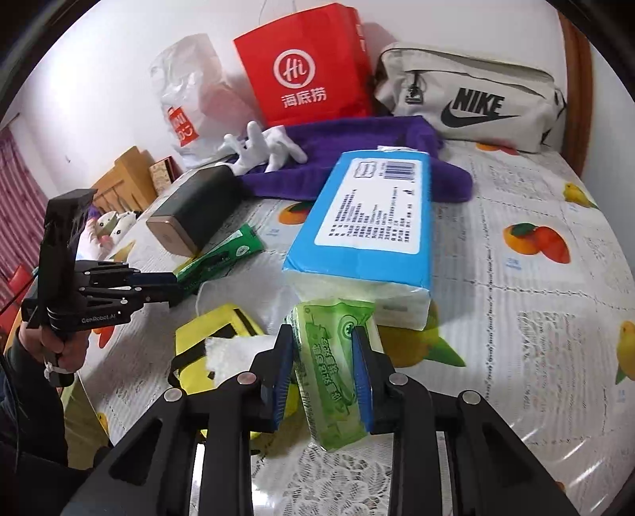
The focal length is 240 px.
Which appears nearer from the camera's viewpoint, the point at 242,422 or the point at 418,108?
the point at 242,422

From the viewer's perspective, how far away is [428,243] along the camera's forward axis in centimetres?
13.4

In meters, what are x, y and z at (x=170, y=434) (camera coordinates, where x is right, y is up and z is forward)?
(-0.042, -0.045, 0.045)

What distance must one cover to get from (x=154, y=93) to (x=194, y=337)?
58.5cm

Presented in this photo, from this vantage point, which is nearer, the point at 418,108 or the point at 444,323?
the point at 444,323

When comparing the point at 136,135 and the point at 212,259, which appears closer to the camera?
the point at 212,259

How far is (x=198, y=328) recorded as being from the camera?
0.544 feet

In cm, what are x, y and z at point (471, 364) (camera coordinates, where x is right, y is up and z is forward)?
(9.7, -6.2, 12.9)

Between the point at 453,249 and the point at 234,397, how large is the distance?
200 mm

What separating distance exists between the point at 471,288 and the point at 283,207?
0.744 ft

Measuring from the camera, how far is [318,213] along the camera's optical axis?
0.170 metres

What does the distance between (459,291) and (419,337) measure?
2.01 inches

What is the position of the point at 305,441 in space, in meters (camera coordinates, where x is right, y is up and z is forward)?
(-0.011, -0.107, 0.124)

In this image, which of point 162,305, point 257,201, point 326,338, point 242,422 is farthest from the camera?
point 257,201

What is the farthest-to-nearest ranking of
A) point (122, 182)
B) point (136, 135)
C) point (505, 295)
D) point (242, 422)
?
1. point (122, 182)
2. point (136, 135)
3. point (505, 295)
4. point (242, 422)

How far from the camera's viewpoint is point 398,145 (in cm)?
33.5

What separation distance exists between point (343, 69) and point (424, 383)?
463 millimetres

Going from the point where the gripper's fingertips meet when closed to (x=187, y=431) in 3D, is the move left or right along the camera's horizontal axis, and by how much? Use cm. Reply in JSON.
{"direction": "left", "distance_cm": 4.3}

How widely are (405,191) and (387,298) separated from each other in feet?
0.270

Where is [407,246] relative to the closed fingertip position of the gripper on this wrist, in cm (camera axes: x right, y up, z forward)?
(4.7, 5.0, 0.4)

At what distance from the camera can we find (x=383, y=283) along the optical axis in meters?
0.125

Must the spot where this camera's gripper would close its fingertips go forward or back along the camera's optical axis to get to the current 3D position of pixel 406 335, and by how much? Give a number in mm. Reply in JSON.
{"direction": "forward", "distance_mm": 28}

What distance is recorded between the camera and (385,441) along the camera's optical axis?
114 millimetres

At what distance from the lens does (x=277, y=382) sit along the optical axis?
75 mm

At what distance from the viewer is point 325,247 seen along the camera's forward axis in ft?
0.485

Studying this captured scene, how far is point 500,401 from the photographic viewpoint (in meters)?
0.106

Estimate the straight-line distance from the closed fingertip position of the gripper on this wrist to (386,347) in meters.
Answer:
0.052
